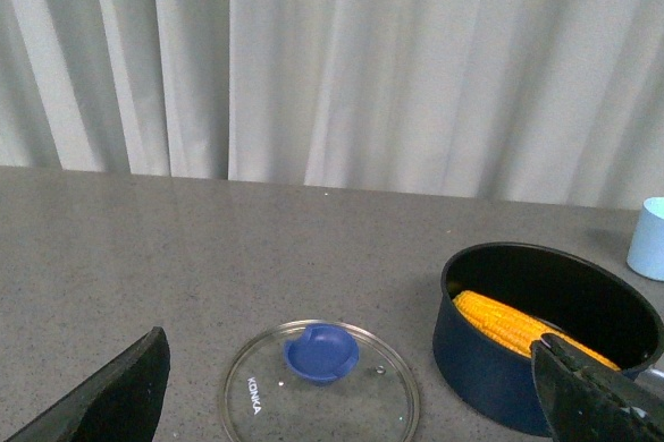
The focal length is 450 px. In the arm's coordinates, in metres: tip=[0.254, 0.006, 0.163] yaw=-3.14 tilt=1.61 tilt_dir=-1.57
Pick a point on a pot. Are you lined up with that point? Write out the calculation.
Pot: pixel (498, 375)
Going straight down, the gripper lands: below the image
Error right in the image: about 0.145 m
Error up in the image: about 0.179 m
Image right, in the arm's axes = (cos(yaw), sin(yaw)) = (cos(-3.14), sin(-3.14)) = (-1.000, -0.002)
Image up, in the arm's axes = (-sin(yaw), cos(yaw)) = (0.002, -1.000)
Move = error right * image right + error up * image up = 0.145 * (-1.000, -0.002) + 0.179 * (0.002, -1.000) = (-0.145, -0.179) m
Goal = tip + move = (0.254, 0.006) + (-0.145, -0.179) = (0.109, -0.173) m
Length of the move = sqrt((-0.145)^2 + (-0.179)^2) = 0.230 m
Lined up (within 0.02 m)? 0.230 >= 0.02, so no
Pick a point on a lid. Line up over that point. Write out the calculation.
Lid: pixel (319, 402)
Going straight down, the gripper lands: below the image
Error right in the image: about 0.011 m
Error up in the image: about 0.198 m
Image right, in the arm's axes = (cos(yaw), sin(yaw)) = (cos(-3.14), sin(-3.14)) = (-1.000, -0.002)
Image up, in the arm's axes = (-sin(yaw), cos(yaw)) = (0.002, -1.000)
Move = error right * image right + error up * image up = 0.011 * (-1.000, -0.002) + 0.198 * (0.002, -1.000) = (-0.011, -0.198) m
Goal = tip + move = (0.254, 0.006) + (-0.011, -0.198) = (0.243, -0.192) m
Length of the move = sqrt((-0.011)^2 + (-0.198)^2) = 0.198 m
Already lined up (within 0.02 m)? 0.198 >= 0.02, so no
